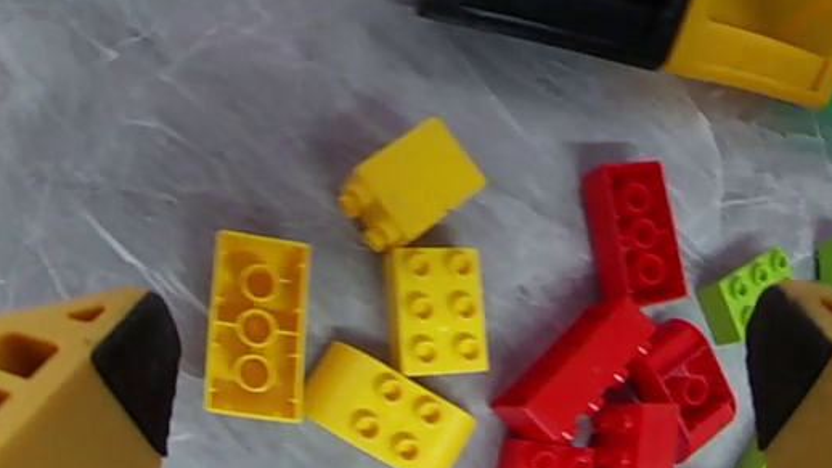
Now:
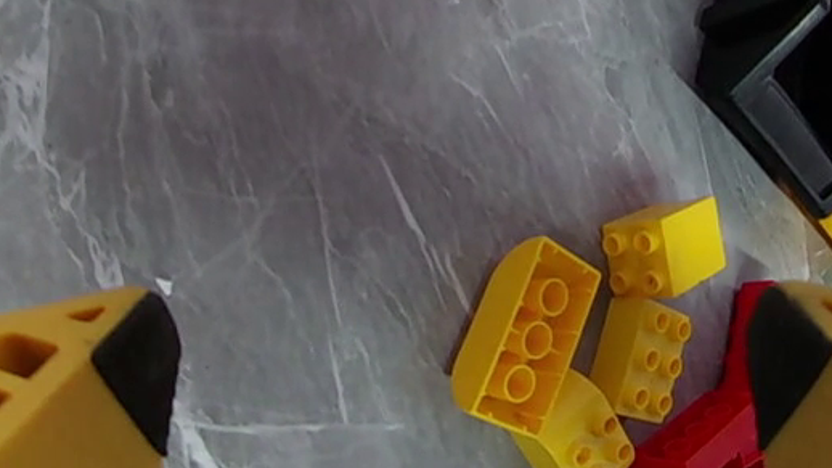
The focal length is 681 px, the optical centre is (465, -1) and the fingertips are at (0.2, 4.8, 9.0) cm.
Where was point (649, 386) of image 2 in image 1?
[432, 336]
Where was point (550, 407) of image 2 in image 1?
[296, 389]
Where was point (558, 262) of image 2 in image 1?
[250, 249]
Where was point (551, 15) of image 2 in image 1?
[216, 20]
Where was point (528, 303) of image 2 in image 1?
[229, 297]
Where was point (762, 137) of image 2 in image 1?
[507, 21]
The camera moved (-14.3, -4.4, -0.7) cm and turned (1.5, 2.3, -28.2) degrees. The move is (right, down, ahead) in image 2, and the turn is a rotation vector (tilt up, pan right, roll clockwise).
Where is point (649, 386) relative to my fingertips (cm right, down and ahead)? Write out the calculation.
In image 1: (432, 336)
Lens distortion: too large to triangulate
Depth ≈ 22.1 cm
Right of the camera ≈ 7.1 cm
Down from the camera ≈ 14.9 cm
From the fingertips = (right, down, depth) − fingertips = (7.1, 14.9, 22.1) − (0.2, 4.8, 9.0) = (6.9, 10.1, 13.1) cm
Between the fingers? no
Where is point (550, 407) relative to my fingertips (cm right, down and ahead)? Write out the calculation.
In image 1: (296, 389)
Lens distortion: too large to triangulate
Depth ≈ 18.8 cm
Right of the camera ≈ 2.7 cm
Down from the camera ≈ 13.2 cm
From the fingertips = (right, down, depth) − fingertips = (2.7, 13.2, 18.8) − (0.2, 4.8, 9.0) = (2.5, 8.4, 9.8) cm
Between the fingers? no
